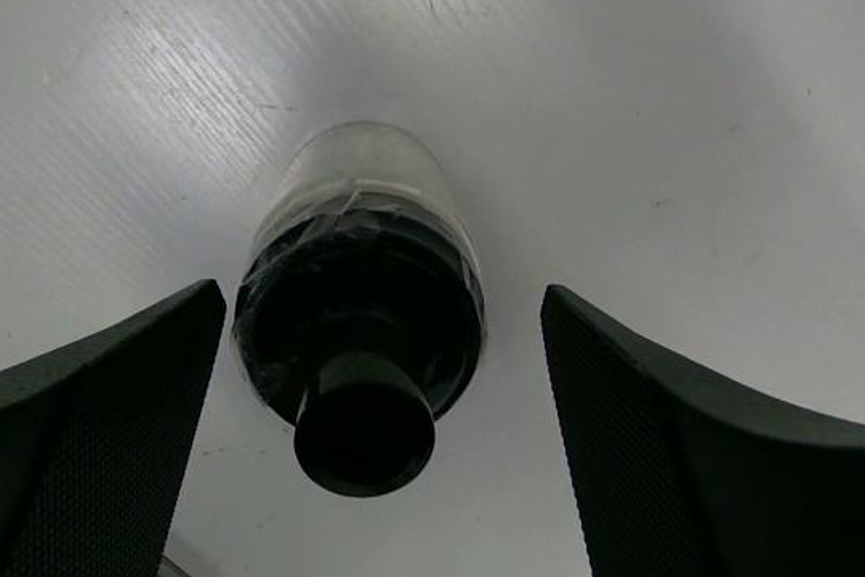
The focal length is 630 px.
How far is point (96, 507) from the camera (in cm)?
9.0
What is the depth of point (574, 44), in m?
0.22
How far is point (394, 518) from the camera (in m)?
0.29
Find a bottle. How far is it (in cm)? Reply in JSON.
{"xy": [361, 335], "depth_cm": 12.0}
